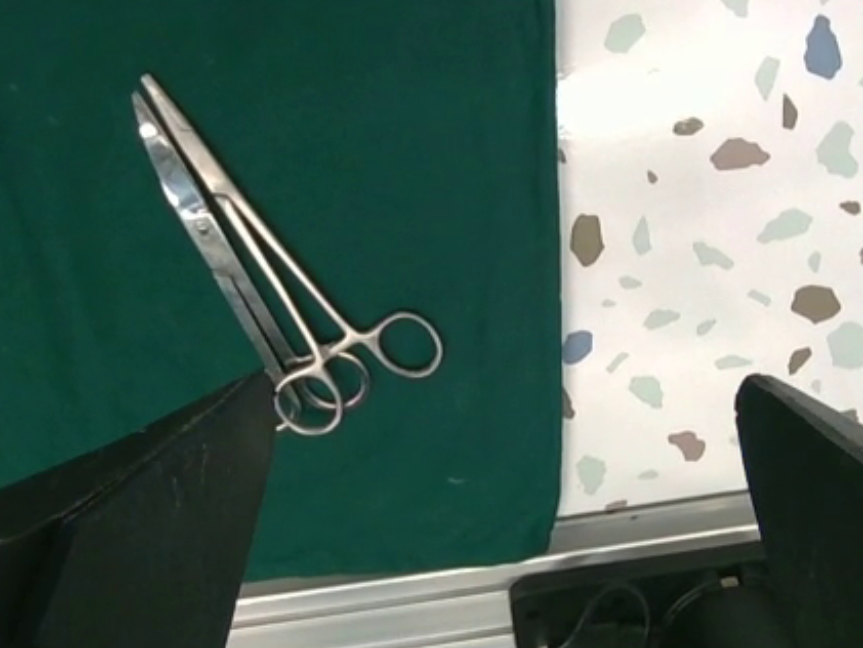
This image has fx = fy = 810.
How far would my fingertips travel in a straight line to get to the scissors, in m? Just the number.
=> 0.18
